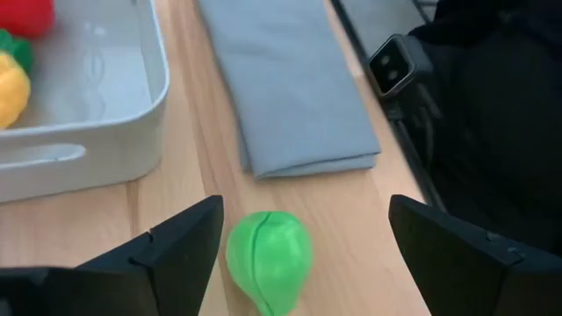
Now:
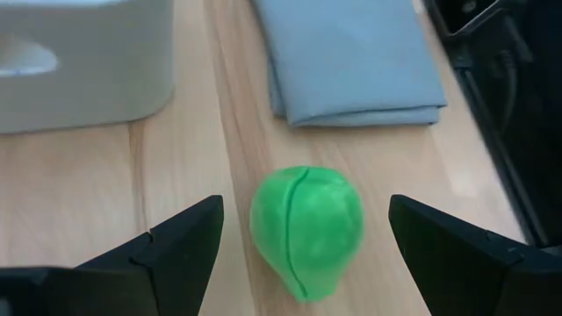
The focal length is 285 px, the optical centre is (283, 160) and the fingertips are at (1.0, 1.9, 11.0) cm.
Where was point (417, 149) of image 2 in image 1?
[360, 189]
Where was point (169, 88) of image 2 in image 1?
[159, 153]
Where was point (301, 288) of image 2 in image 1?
[267, 306]
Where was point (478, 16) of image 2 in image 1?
[400, 82]
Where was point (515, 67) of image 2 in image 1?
[430, 120]
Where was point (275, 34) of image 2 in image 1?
[242, 105]
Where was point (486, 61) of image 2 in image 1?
[410, 114]
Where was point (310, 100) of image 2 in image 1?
[271, 156]
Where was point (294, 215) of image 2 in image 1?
[258, 250]
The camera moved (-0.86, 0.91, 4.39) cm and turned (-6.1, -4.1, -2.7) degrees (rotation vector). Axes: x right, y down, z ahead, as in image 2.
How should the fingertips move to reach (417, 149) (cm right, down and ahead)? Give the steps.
In image 1: (360, 189)
Lens distortion: small
Without the rotation = (360, 189) rotated by (6.1, 4.1, 2.7) degrees = (381, 163)
Disparity in x = 381 − 417 = -36 px
Pixels from centre = 381 − 283 = 98 px
Depth = (focal length × move right − pixels from centre × move ahead) / disparity = (285 × (-0.86) − 98 × 4.39) / (-36) = (-245.1 − 430.22) / (-36) = -675.32 / (-36) = 18.8 cm
Right of the camera = (x − centre x) × depth / focal length = (417 − 283) × 18.8 / 285 = 8.8 cm
Down from the camera = (y − centre y) × depth / focal length = (149 − 160) × 18.8 / 285 = -0.7 cm
From the fingertips = (right, down, depth) − fingertips = (8.8, -0.7, 18.8) − (1.0, 1.9, 11.0) = (7.8, -2.6, 7.8) cm
Is that point where the fingertips would close? no
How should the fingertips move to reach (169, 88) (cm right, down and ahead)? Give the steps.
In image 1: (159, 153)
Lens distortion: small
Without the rotation = (159, 153) rotated by (6.1, 4.1, 2.7) degrees = (183, 118)
Disparity in y = 118 − 88 = 30 px
Pixels from centre = 118 − 160 = -42 px
Depth = (focal length × move down − pixels from centre × move ahead) / disparity = (285 × 0.91 − (-42) × 4.39) / 30 = (259.35 − (-184.38)) / 30 = 443.73 / 30 = 14.8 cm
Right of the camera = (x − centre x) × depth / focal length = (169 − 283) × 14.8 / 285 = -5.9 cm
Down from the camera = (y − centre y) × depth / focal length = (88 − 160) × 14.8 / 285 = -3.7 cm
From the fingertips = (right, down, depth) − fingertips = (-5.9, -3.7, 14.8) − (1.0, 1.9, 11.0) = (-6.9, -5.6, 3.8) cm
Is that point where the fingertips would close? no
